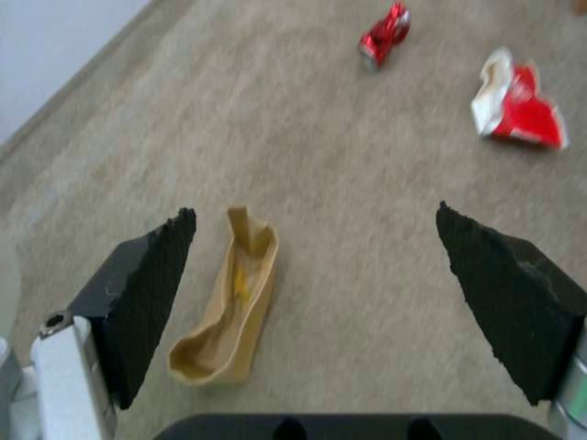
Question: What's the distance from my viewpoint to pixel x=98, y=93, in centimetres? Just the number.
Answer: 74.6

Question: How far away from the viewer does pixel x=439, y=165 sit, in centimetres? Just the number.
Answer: 46.3

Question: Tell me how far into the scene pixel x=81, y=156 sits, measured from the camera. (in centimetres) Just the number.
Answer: 63.9

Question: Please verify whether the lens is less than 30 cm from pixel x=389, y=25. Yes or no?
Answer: No.

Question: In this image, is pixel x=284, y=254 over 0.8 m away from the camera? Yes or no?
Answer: No.

